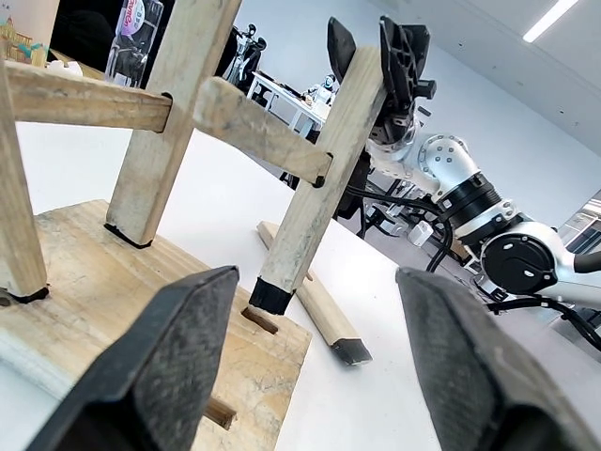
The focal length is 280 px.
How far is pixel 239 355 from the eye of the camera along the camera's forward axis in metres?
0.218

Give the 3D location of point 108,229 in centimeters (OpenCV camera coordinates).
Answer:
(-17.3, -1.5, 24.5)

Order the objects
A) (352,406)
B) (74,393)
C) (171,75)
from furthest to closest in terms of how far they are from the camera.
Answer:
1. (352,406)
2. (171,75)
3. (74,393)

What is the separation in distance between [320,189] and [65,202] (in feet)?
0.827

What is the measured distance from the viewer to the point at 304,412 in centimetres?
24.2

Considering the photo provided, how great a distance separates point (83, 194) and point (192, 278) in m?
0.306

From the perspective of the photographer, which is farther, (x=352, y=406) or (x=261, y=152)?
(x=352, y=406)

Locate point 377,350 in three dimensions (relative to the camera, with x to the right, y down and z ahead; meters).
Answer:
(0.086, 0.132, 0.364)

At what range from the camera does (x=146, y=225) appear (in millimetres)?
243

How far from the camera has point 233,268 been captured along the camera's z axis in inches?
3.77

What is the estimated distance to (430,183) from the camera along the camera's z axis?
33.1 centimetres

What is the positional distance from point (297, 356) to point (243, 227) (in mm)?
233

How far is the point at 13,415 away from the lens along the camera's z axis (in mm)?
145

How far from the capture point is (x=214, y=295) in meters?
0.081

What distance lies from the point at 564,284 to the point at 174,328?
1.172ft

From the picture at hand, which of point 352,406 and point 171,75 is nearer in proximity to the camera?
point 171,75

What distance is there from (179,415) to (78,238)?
8.80 inches

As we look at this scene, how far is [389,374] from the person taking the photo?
1.120 feet

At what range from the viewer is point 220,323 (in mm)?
86

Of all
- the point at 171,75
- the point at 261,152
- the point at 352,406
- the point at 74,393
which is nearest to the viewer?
the point at 74,393

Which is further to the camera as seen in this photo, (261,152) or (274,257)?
(274,257)

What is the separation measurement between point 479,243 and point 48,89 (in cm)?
37.0

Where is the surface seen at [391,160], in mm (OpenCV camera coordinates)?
(96, -103, 335)
